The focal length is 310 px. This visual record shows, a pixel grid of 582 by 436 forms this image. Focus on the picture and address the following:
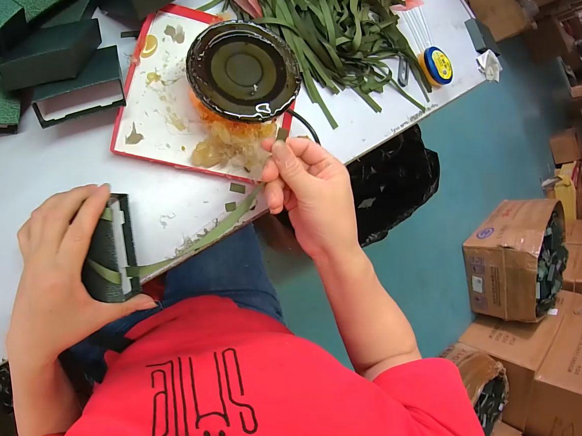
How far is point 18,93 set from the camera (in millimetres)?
222

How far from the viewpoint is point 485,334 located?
148.0 centimetres

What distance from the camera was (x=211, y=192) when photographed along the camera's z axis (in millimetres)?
346

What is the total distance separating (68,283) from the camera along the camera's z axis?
18.6 centimetres

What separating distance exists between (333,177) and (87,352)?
451 millimetres

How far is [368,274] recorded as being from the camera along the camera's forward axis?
30.8cm

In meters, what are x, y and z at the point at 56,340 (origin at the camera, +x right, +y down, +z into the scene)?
(-0.185, 0.101, 0.184)

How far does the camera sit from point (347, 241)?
28.7cm

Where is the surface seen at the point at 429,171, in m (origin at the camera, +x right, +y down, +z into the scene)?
(0.444, -0.144, 0.905)

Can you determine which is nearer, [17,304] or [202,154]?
[17,304]

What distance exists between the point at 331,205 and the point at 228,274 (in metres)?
0.270

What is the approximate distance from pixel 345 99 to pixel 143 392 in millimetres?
432

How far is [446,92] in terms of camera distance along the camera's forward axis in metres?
0.530

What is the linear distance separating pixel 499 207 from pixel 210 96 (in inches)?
78.08

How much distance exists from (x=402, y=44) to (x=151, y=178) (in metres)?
0.476

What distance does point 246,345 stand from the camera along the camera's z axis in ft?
0.871

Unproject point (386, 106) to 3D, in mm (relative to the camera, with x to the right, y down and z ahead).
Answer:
(158, -174, 458)

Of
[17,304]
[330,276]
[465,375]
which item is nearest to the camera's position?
[17,304]

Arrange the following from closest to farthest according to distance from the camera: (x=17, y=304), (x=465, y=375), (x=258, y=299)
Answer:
(x=17, y=304)
(x=258, y=299)
(x=465, y=375)

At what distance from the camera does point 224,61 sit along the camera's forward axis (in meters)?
0.280

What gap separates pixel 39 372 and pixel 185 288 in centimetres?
30.7

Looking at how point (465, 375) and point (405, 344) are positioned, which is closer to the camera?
point (405, 344)
